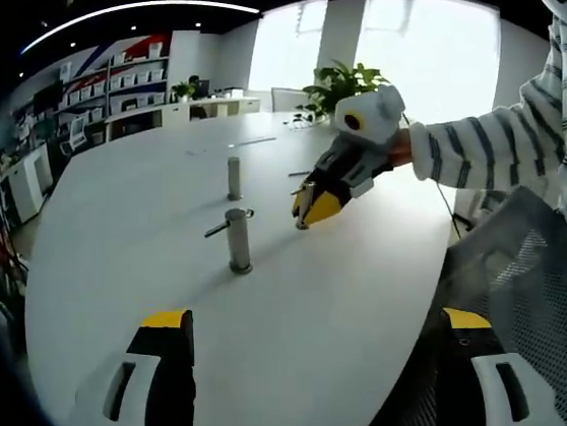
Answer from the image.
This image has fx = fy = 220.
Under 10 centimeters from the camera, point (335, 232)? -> No.
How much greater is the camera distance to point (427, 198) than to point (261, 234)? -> 13.8 centimeters.
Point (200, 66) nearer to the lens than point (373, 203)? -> No.
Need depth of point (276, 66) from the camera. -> 320.2 centimeters.
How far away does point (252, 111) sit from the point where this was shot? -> 311.1 centimeters.
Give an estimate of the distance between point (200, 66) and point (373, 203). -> 555.9 centimeters.
